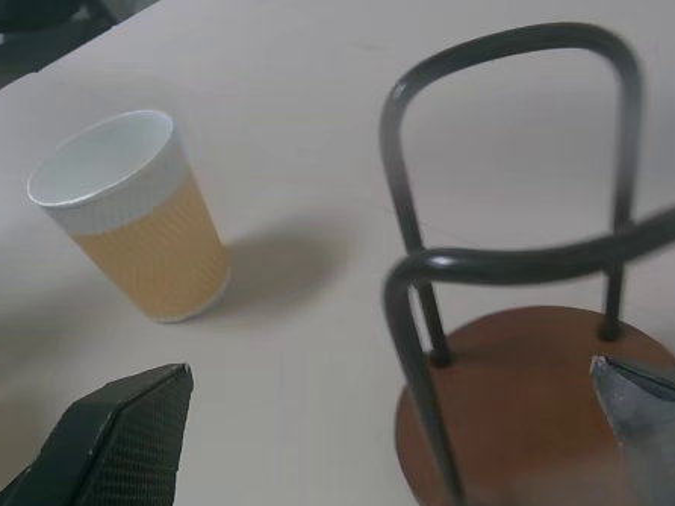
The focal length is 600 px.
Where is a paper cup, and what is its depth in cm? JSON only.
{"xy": [115, 187], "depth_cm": 25.8}
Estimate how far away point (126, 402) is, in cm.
7.7
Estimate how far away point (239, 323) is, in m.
0.307
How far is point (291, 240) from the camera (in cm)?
33.9
